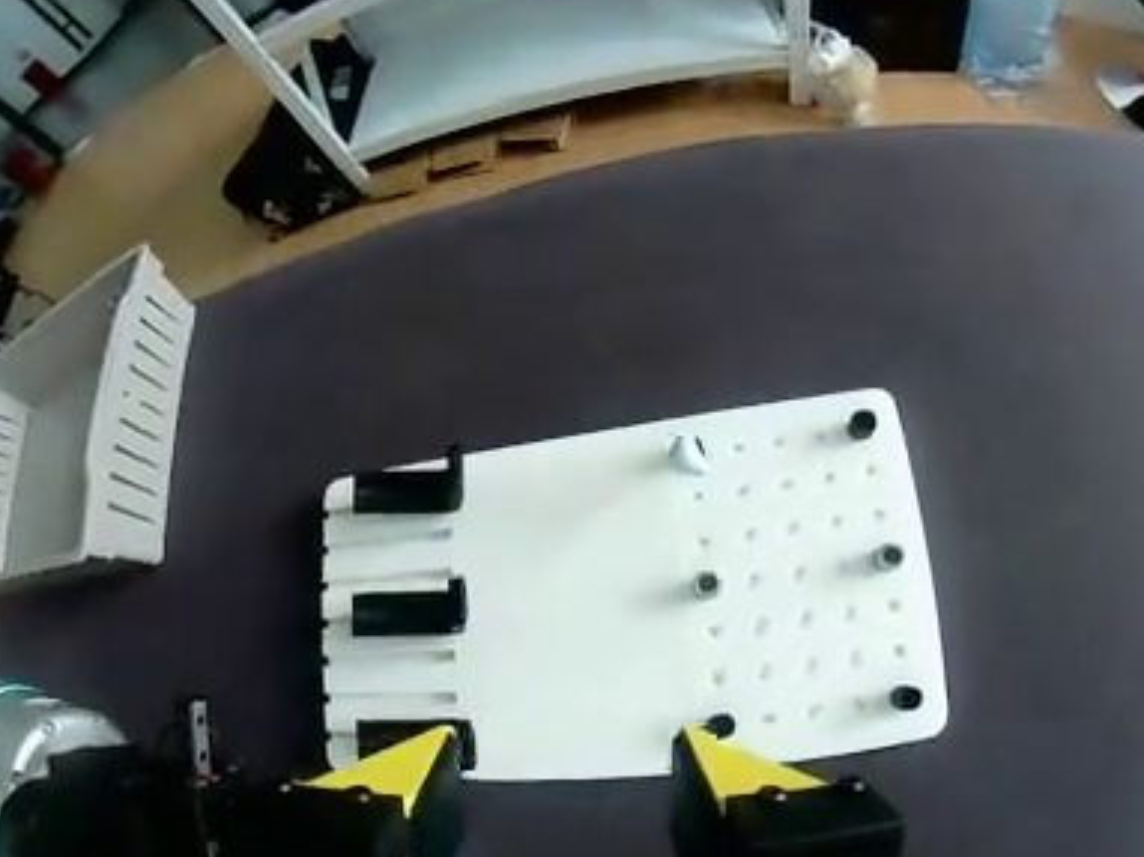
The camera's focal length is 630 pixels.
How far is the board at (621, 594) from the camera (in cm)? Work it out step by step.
Actual span ≈ 15.9 cm
Endpoints: (599, 430), (645, 773)
Span in pixels = √((645 - 599)² + (773 - 430)²) = 346 px
Distance from the camera = focal length · actual span / span in pixels = 630 · 15.9 / 346 = 29.0 cm
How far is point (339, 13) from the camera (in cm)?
92.8
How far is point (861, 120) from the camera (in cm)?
113.3
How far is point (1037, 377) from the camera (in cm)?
25.6
